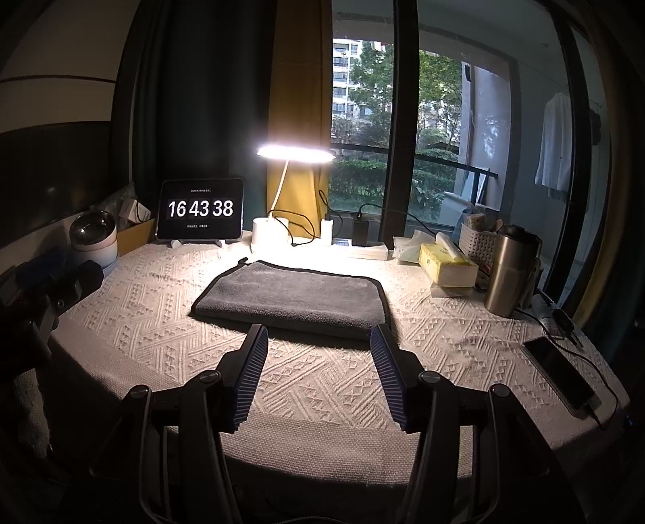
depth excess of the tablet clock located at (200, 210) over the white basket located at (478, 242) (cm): 9.8
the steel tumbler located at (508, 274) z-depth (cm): 35.4
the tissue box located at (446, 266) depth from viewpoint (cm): 43.4
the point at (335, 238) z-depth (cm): 67.3
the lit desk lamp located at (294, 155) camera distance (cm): 45.7
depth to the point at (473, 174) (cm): 197.6
